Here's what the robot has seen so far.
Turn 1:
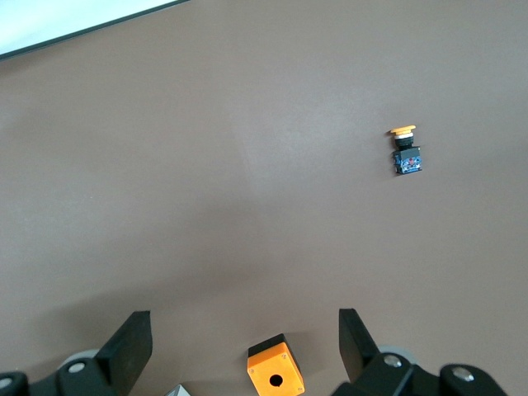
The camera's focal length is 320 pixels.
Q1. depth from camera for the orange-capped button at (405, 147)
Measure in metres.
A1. 0.534 metres

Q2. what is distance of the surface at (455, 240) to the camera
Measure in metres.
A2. 0.571 metres

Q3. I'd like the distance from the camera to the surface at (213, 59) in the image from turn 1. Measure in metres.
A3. 0.536 metres

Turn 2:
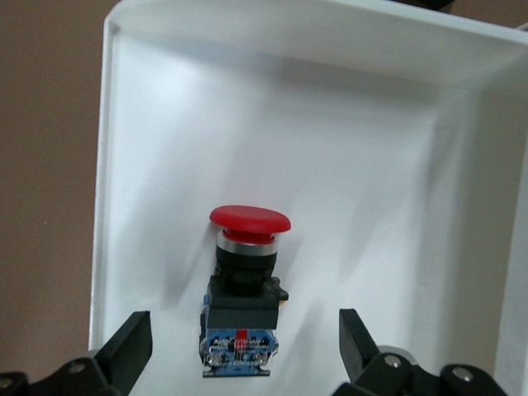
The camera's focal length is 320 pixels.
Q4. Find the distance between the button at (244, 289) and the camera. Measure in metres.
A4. 0.157 metres

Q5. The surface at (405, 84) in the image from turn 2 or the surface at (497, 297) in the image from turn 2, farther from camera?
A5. the surface at (497, 297) in the image from turn 2

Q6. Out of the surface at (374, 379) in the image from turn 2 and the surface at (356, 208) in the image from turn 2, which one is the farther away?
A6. the surface at (356, 208) in the image from turn 2

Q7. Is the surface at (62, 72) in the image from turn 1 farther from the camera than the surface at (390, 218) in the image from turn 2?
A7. yes

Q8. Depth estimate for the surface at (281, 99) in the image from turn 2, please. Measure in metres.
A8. 0.179 metres

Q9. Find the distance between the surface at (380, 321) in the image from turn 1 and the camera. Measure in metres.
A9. 0.583 metres

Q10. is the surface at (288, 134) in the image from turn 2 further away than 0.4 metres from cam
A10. no

